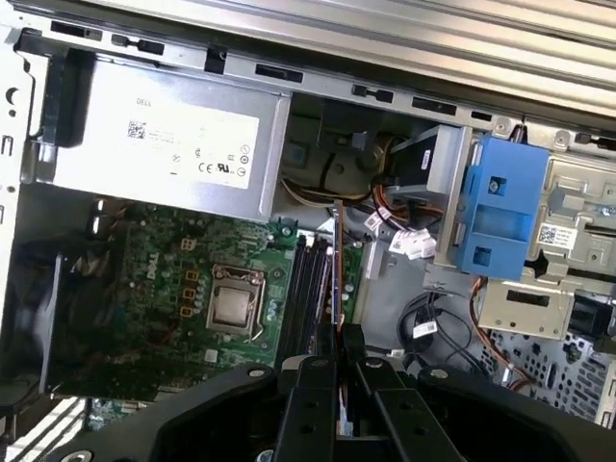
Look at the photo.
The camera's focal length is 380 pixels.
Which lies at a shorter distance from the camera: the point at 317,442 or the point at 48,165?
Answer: the point at 317,442
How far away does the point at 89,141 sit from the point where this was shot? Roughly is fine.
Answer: 0.22 m
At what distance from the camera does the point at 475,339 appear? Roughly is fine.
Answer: 0.41 m
